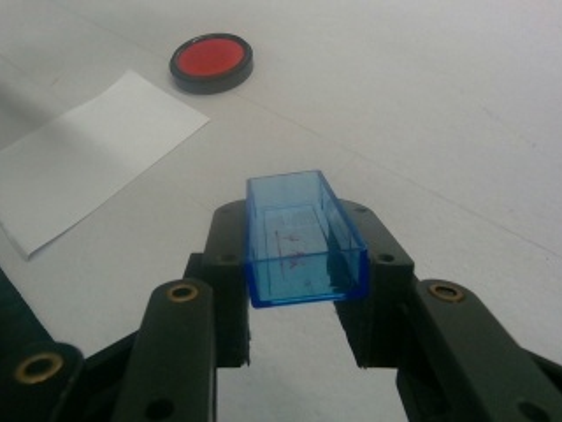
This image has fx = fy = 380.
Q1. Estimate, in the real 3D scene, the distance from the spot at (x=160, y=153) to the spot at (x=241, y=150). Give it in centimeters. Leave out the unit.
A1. 5.7

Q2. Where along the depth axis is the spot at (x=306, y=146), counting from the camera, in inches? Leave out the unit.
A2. 10.1

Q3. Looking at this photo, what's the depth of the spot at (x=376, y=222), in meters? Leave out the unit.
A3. 0.092

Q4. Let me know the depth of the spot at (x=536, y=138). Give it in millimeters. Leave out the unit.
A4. 248

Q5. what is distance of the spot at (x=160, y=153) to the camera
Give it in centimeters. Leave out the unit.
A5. 26.2

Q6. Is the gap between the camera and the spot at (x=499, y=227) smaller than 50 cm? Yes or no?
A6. yes

